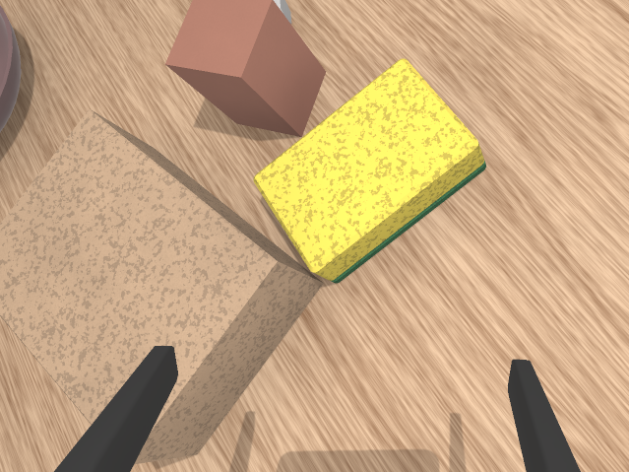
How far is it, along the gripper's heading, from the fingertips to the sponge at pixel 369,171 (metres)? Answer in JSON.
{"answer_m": 0.137}
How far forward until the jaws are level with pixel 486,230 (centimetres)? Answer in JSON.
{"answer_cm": 13.3}
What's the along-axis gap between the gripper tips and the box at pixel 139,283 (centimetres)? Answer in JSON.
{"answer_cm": 10.8}
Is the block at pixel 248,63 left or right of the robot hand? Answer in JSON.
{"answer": "left"}
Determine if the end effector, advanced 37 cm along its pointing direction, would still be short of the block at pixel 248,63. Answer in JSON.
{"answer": false}
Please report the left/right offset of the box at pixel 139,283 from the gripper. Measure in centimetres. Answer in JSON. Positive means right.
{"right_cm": -10.1}
